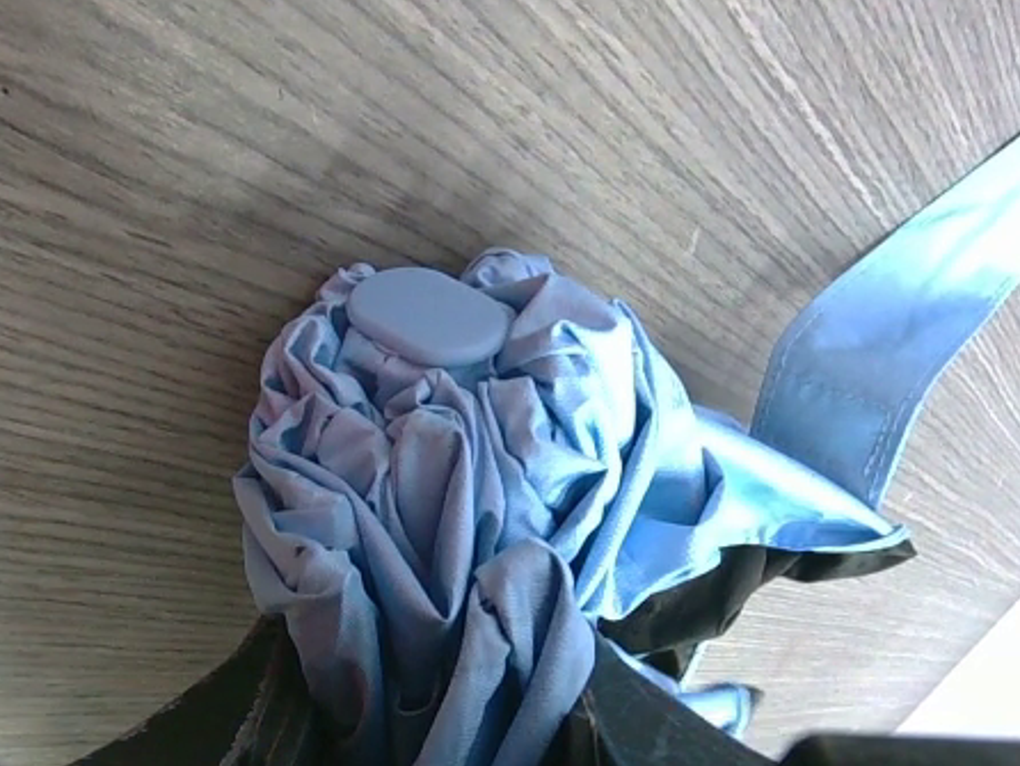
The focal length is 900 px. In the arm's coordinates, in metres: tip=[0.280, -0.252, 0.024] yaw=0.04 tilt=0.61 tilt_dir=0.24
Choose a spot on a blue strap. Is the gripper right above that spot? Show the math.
Blue strap: at (856, 364)
Going straight down, the gripper lands at: (377, 546)
Error right in the image ≈ 0.114 m
Error up in the image ≈ 0.002 m
Image right, in the arm's axes = (cos(yaw), sin(yaw)) = (cos(0.04), sin(0.04)) = (0.999, 0.040)
Image up, in the arm's axes = (-sin(yaw), cos(yaw)) = (-0.040, 0.999)
Move = error right × image right + error up × image up = 0.114 × (0.999, 0.040) + 0.002 × (-0.040, 0.999) = (0.114, 0.007) m
New position = tip + move = (0.280, -0.252) + (0.114, 0.007) = (0.394, -0.245) m
Length of the move = √(0.114² + 0.007²) = 0.114 m
Lined up (within 0.02 m)? 0.114 ≥ 0.02, so no
